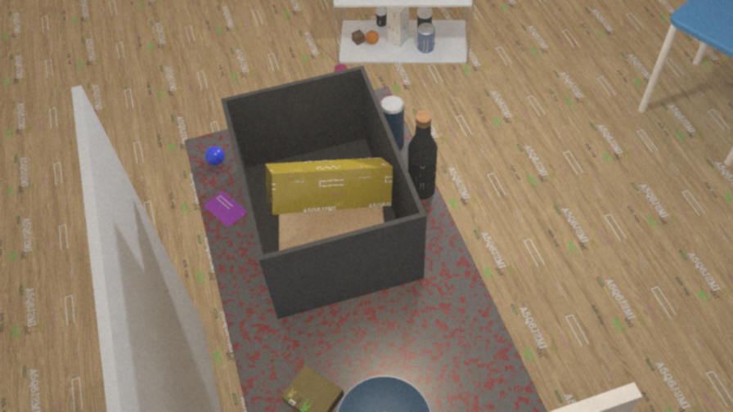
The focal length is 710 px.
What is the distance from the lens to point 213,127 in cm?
287.0

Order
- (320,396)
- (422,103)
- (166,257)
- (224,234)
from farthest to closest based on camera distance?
(422,103) → (166,257) → (224,234) → (320,396)

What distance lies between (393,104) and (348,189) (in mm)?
277

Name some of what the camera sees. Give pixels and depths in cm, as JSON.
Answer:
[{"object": "can", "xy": [394, 117], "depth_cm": 152.1}, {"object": "box", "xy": [328, 185], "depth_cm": 132.3}, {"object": "ball", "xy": [214, 155], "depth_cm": 158.6}, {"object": "bottle", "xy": [423, 157], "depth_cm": 142.2}]

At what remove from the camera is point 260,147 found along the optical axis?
1566 millimetres

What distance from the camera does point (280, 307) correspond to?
135.1 cm

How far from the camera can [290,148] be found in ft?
5.24

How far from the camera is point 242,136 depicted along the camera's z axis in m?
1.52

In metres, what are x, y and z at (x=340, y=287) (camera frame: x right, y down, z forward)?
(-0.049, 0.155, 1.355)

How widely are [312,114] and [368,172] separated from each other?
264 mm

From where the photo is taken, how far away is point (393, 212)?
4.973ft

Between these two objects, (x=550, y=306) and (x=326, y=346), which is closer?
(x=326, y=346)

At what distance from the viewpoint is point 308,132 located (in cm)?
157.2

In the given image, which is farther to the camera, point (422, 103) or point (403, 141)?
point (422, 103)

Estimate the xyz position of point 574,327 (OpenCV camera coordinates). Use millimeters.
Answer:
(671, 391, 2290)

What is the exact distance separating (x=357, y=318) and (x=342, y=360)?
0.09 metres

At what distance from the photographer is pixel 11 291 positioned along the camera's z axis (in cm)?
246.0

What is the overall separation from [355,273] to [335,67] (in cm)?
51.6
